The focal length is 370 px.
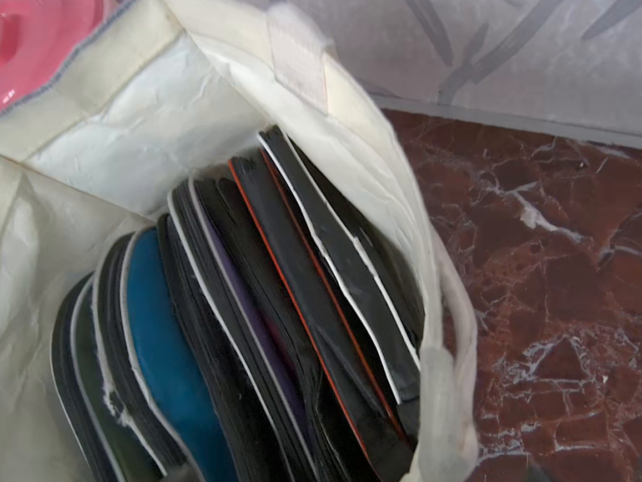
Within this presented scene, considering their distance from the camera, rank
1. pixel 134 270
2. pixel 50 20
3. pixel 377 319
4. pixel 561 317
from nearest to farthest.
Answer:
pixel 377 319, pixel 134 270, pixel 561 317, pixel 50 20

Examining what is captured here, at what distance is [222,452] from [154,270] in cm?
13.1

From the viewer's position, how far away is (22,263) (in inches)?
10.89

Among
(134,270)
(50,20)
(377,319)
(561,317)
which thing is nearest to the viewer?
(377,319)

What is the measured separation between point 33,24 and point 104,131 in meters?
0.226

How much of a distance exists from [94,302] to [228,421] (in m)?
0.131

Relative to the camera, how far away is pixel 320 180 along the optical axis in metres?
0.283

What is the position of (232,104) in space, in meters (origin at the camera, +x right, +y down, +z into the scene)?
(-0.058, -0.085, 0.268)

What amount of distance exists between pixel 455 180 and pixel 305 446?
1.070ft

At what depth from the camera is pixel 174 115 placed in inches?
10.76

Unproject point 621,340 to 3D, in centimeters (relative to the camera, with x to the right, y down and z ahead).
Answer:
(28.9, 8.9, 32.7)

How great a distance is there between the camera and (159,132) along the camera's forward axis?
0.930 feet

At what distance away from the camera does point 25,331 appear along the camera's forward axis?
0.917ft

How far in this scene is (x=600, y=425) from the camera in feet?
1.011

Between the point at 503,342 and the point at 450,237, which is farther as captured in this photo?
the point at 450,237

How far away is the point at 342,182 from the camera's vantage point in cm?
25.5

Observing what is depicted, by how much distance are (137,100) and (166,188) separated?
82 millimetres

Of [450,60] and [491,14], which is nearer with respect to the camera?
[491,14]

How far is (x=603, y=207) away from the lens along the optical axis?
1.227 ft

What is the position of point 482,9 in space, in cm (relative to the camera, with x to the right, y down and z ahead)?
(16.3, -21.3, 37.4)

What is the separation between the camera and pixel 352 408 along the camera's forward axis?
0.218 m

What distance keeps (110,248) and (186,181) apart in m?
0.077

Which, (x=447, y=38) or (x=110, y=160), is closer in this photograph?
(x=110, y=160)
